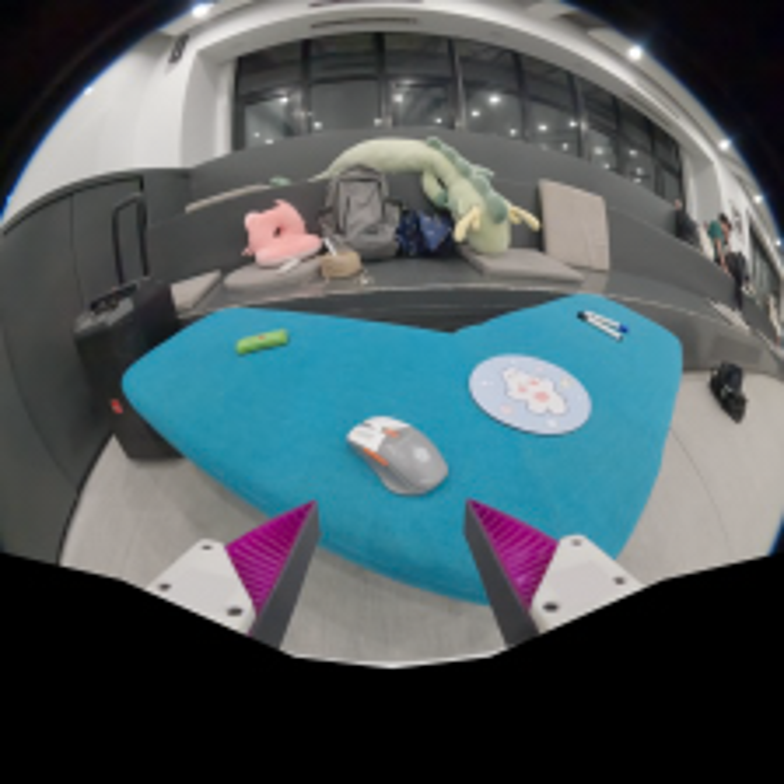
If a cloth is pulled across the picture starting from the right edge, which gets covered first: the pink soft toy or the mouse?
The mouse.

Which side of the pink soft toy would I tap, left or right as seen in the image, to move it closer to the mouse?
Left.

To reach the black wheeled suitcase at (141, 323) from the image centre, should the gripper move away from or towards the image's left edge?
Towards.

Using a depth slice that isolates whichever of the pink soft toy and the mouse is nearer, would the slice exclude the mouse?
No.

